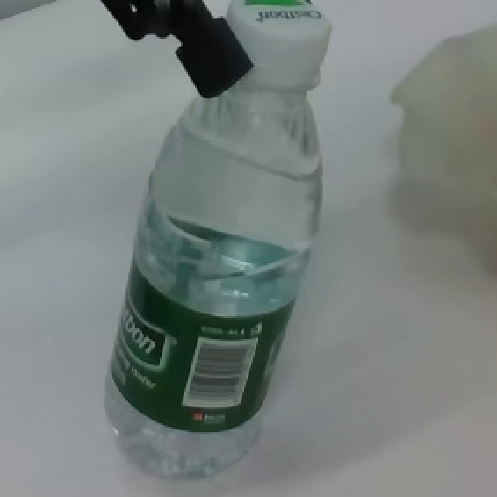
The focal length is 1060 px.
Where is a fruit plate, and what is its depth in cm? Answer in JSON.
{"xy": [476, 88], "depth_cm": 53.4}
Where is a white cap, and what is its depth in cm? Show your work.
Location: (281, 30)
Edge pixels: (234, 32), (325, 50)
Span in the image = √((325 − 234)² + (50 − 32)²) = 93 px
Physical span ≈ 3.0 cm
Depth = focal length × physical span ÷ span in the image = 1060 × 3.0 ÷ 93 = 34.2 cm
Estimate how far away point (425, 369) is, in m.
0.424
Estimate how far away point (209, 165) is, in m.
0.347
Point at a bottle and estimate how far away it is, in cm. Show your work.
Location: (234, 192)
Edge pixels: (141, 214), (308, 256)
Span in the image = √((308 − 141)² + (256 − 214)²) = 172 px
Physical span ≈ 5.8 cm
Depth = focal length × physical span ÷ span in the image = 1060 × 5.8 ÷ 172 = 35.7 cm
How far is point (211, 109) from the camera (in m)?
0.348
